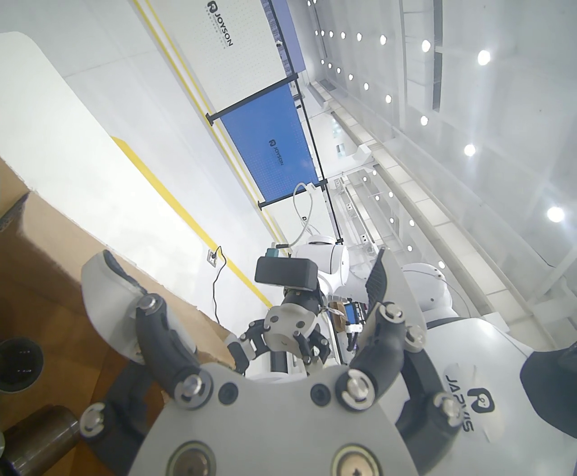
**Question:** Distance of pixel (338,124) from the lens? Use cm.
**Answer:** Approximately 642.9 cm.

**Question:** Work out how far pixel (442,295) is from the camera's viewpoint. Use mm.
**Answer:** Approximately 434 mm.

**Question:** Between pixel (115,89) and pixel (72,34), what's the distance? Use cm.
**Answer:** Approximately 35.7 cm.

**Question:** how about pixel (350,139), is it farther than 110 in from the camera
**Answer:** Yes.

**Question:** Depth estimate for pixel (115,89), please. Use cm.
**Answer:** Approximately 135.9 cm.

